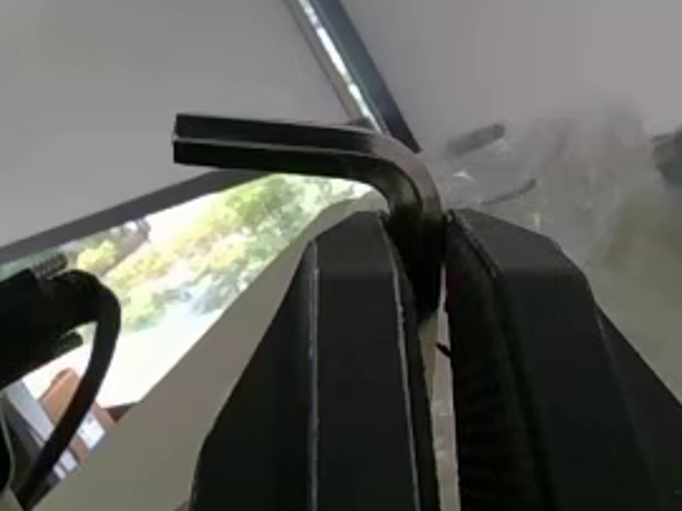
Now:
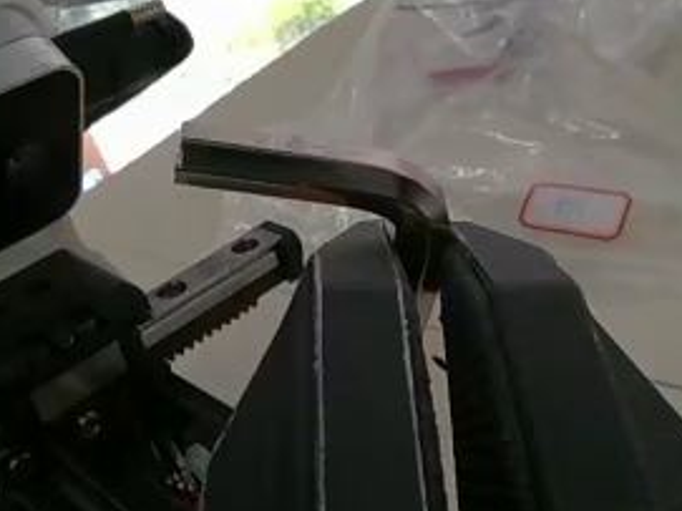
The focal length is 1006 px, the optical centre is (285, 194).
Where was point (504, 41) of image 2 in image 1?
hidden
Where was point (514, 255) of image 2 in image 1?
on the gripper
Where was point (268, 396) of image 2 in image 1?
on the gripper
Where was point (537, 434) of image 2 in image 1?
on the gripper
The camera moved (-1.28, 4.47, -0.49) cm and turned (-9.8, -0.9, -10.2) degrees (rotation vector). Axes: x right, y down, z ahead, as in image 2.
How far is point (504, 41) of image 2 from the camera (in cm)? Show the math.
Match in image 1: hidden, so can't triangulate
Depth ≈ 62.4 cm
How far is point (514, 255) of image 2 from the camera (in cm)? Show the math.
Match in image 1: it moves with the camera, so can't triangulate
Depth ≈ 8.7 cm
